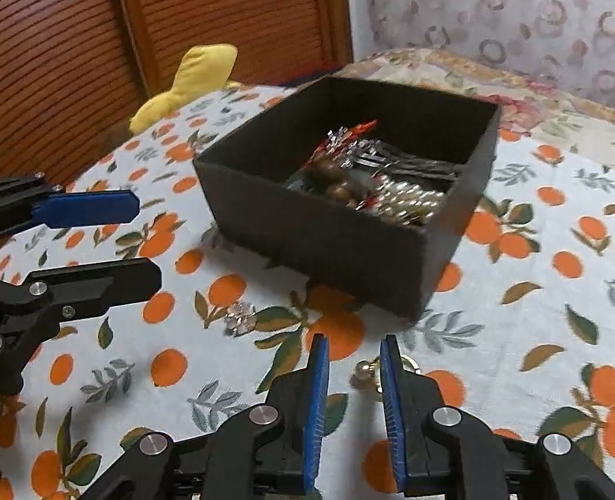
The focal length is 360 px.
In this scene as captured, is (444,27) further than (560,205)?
Yes

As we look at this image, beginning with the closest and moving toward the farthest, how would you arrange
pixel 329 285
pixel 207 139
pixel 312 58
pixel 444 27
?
pixel 329 285, pixel 207 139, pixel 312 58, pixel 444 27

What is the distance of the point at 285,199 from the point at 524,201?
153 millimetres

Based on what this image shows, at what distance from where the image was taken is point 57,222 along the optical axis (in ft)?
0.516

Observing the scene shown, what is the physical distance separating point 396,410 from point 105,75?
92.4 centimetres

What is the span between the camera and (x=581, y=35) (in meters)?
1.162

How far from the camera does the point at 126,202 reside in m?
0.176

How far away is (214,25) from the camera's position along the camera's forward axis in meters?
0.824

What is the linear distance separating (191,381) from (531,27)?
81.30 inches

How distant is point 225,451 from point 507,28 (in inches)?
82.89

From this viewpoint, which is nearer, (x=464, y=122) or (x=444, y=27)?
(x=464, y=122)

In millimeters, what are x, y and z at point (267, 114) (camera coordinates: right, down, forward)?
(-26, -82, 210)

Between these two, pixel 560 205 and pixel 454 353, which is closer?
pixel 454 353

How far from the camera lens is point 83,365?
169mm

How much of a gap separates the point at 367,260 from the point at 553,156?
20.1 cm

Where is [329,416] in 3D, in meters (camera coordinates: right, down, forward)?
(0.007, 0.066, 0.133)

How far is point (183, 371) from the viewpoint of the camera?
158mm

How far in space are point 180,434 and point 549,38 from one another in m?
2.085

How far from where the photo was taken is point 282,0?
3.124ft

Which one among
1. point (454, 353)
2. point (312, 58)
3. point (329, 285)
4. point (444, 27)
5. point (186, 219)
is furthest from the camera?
point (444, 27)

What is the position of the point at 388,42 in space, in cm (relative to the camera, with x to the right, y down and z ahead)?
(46.4, -130.4, 194.3)

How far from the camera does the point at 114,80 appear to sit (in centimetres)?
71.9

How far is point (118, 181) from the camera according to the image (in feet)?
1.027
